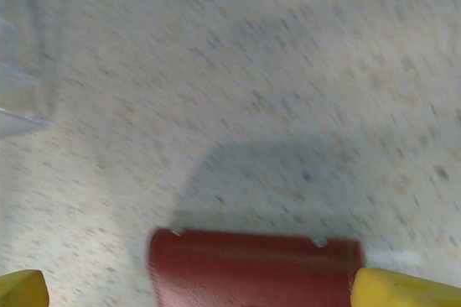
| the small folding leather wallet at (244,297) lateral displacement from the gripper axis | right: 22 millimeters |
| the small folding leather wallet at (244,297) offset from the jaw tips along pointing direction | 40 millimeters |
